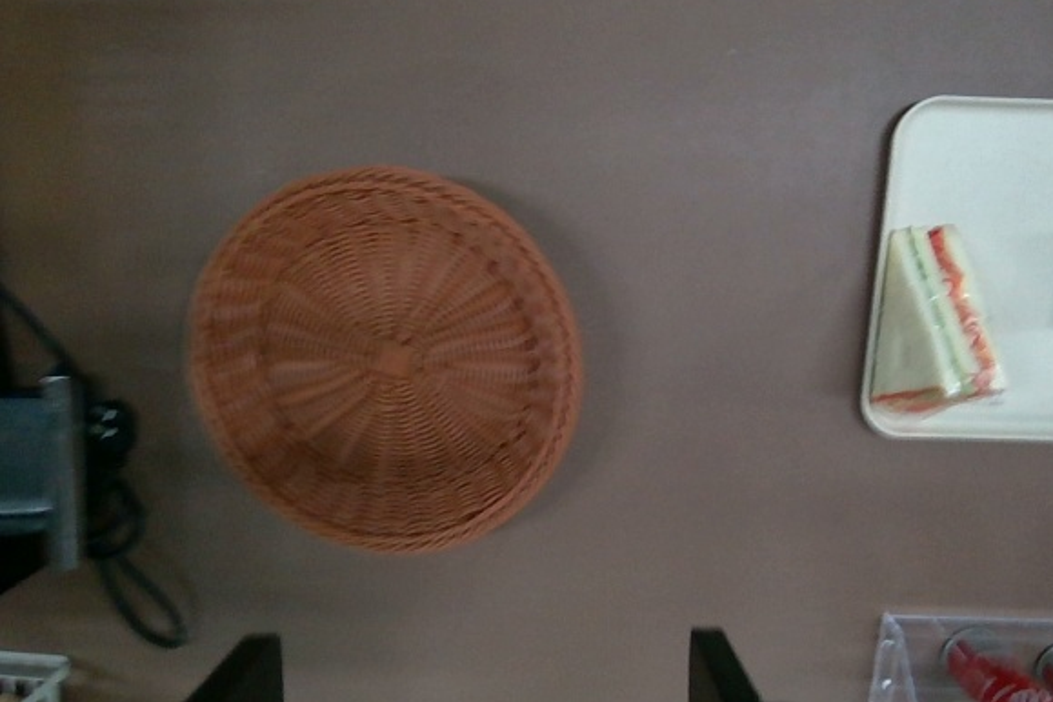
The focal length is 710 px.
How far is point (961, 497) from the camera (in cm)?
59.4
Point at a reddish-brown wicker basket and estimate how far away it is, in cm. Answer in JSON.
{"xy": [386, 359], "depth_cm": 56.1}
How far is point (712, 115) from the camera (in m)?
0.530
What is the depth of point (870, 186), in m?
0.541
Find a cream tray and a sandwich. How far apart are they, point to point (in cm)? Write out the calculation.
Cream tray: at (1035, 153), depth ≈ 53.2 cm
Sandwich: at (939, 320), depth ≈ 51.0 cm
Difference across the image ≈ 15.4 cm
Depth difference = 53.2 − 51.0 = 2.2 cm
Distance = √(difference across the image² + depth difference²) = √(15.4² + 2.2²) = 15.6 cm
